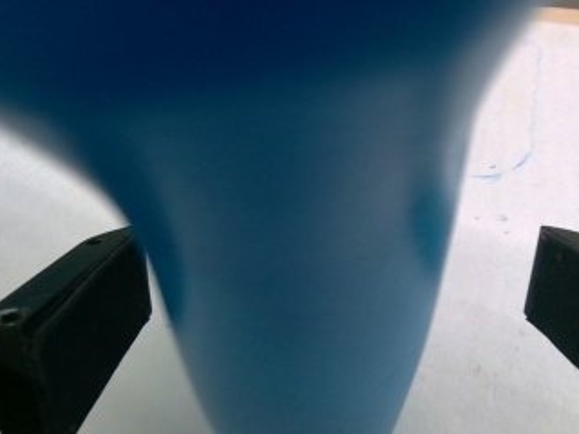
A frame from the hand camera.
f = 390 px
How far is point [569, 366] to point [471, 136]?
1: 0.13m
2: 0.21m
1
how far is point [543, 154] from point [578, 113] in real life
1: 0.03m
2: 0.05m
2
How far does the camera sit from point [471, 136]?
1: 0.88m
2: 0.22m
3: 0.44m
2
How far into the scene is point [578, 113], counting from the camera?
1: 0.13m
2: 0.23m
2
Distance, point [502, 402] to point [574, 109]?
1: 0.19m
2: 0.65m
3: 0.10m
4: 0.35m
1
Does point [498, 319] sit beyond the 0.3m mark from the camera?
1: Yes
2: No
2
